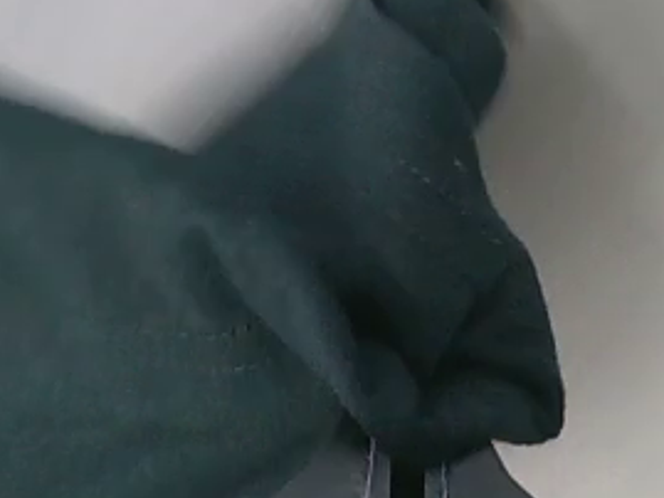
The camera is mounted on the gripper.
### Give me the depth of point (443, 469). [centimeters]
10.4

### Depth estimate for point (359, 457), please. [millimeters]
108

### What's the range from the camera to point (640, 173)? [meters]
0.289

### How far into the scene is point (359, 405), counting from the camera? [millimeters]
125

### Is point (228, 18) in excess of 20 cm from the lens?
Yes.

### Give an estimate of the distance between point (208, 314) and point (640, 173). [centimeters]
15.2

